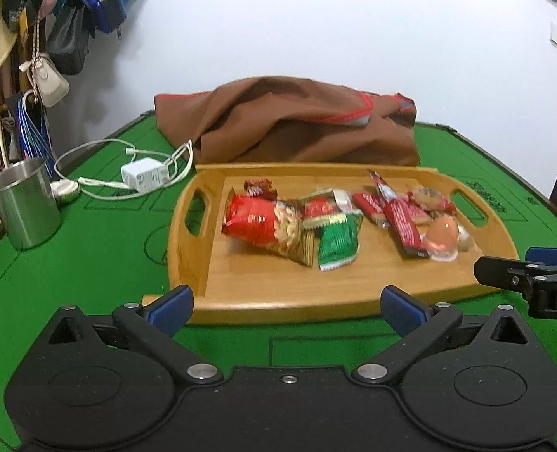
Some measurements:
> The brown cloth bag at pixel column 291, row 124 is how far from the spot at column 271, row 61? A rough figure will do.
roughly 49 centimetres
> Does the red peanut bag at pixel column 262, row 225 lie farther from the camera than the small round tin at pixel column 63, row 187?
no
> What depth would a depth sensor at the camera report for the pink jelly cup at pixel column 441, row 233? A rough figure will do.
roughly 26 centimetres
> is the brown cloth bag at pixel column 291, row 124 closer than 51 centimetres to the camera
yes
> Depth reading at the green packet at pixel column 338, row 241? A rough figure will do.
roughly 26 centimetres
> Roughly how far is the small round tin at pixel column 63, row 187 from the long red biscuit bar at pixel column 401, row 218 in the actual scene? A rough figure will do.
roughly 46 centimetres
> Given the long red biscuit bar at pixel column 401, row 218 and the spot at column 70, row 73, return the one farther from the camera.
the spot at column 70, row 73
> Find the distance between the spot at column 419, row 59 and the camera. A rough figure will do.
roughly 72 centimetres
